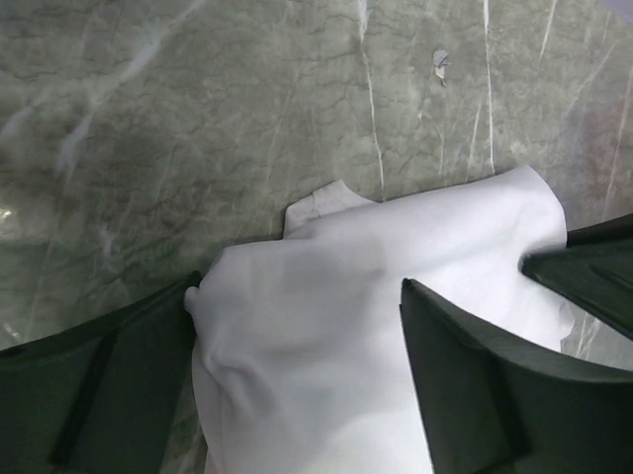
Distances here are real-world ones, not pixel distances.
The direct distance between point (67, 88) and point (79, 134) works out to 1.5 centimeters.
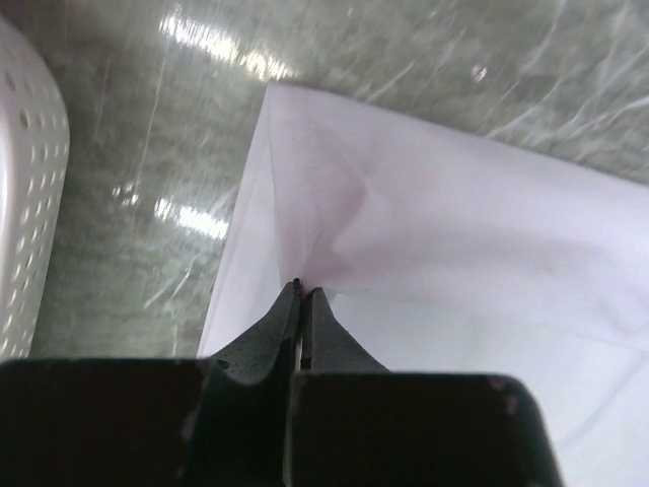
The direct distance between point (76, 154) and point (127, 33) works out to 6.0 centimeters.
